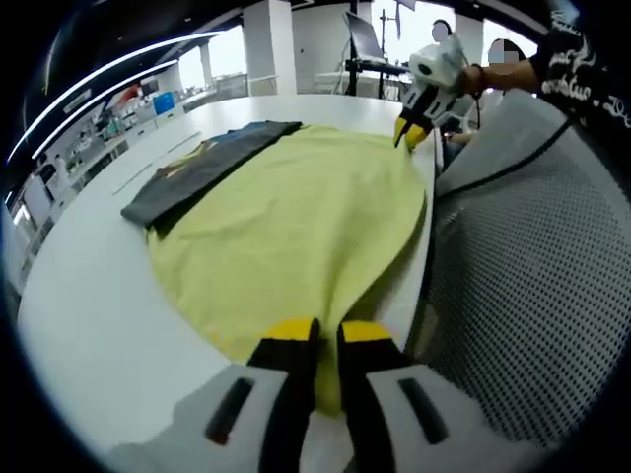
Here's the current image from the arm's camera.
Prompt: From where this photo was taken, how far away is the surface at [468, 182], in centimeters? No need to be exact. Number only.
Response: 17

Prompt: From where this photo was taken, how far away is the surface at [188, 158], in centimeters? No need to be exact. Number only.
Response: 32

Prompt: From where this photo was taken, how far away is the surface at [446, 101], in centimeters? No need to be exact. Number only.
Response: 23

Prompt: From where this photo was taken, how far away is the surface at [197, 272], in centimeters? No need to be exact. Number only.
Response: 15

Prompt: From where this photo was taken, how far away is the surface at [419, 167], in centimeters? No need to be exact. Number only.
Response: 26

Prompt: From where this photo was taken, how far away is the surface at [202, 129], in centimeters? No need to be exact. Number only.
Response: 48

